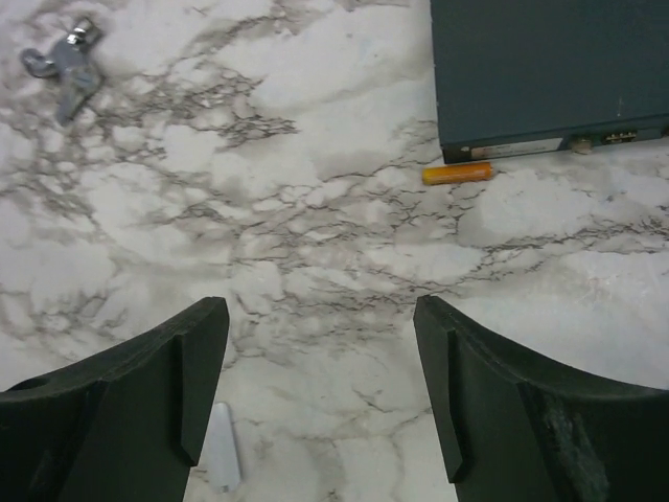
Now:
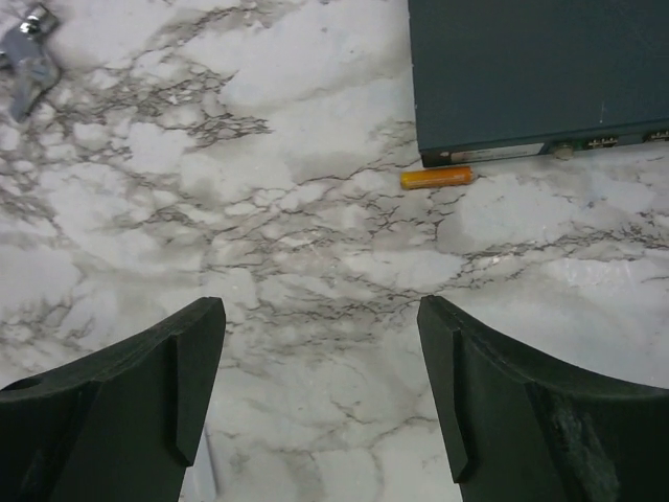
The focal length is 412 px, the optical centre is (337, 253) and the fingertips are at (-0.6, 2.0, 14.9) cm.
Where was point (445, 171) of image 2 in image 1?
[466, 167]
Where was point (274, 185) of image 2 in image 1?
[300, 182]
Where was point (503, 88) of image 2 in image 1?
[522, 85]
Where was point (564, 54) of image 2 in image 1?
[582, 53]
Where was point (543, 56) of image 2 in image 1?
[560, 55]
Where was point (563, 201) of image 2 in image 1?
[583, 195]
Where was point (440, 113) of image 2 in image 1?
[461, 110]
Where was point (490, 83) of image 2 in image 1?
[509, 81]
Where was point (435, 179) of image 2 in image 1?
[456, 175]
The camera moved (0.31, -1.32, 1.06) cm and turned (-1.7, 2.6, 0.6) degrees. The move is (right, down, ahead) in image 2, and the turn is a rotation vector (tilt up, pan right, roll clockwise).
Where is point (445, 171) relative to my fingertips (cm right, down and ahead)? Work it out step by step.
In image 1: (466, 167)
Lens distortion: small
With the camera's turn undone = (466, 167) rotated by (1.7, -2.6, -0.6) degrees = (446, 154)
Shift in y = 154 - 171 = -17 px
Pixels from centre = 154 - 253 = -99 px
Depth = (focal length * move down - pixels from centre * move ahead) / shift = (412 * (-1.32) - (-99) * 1.06) / (-17) = (-543.84 - (-104.94)) / (-17) = -438.9 / (-17) = 25.8 cm
Right of the camera = (x - centre x) * depth / focal length = (445 - 337) * 25.8 / 412 = 6.8 cm
Down from the camera = (y - centre y) * depth / focal length = (171 - 253) * 25.8 / 412 = -5.1 cm
Offset = (right, down, depth) - fingertips = (6.8, -5.1, 25.8) - (-0.6, 2.0, 14.9) = (7.4, -7.1, 10.9) cm
Would the fingertips close on that exact spot? no
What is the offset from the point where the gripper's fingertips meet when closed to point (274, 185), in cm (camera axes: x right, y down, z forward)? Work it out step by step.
In image 1: (300, 182)
Lens distortion: small
With the camera's turn undone = (300, 182) rotated by (1.7, -2.6, -0.6) degrees = (280, 169)
Shift in y = 169 - 185 = -16 px
Pixels from centre = 169 - 253 = -84 px
Depth = (focal length * move down - pixels from centre * move ahead) / shift = (412 * (-1.32) - (-84) * 1.06) / (-16) = (-543.84 - (-89.04)) / (-16) = -454.8 / (-16) = 28.4 cm
Right of the camera = (x - centre x) * depth / focal length = (274 - 337) * 28.4 / 412 = -4.3 cm
Down from the camera = (y - centre y) * depth / focal length = (185 - 253) * 28.4 / 412 = -4.7 cm
Offset = (right, down, depth) - fingertips = (-4.3, -4.7, 28.4) - (-0.6, 2.0, 14.9) = (-3.7, -6.7, 13.5) cm
Would the fingertips close on that exact spot? no
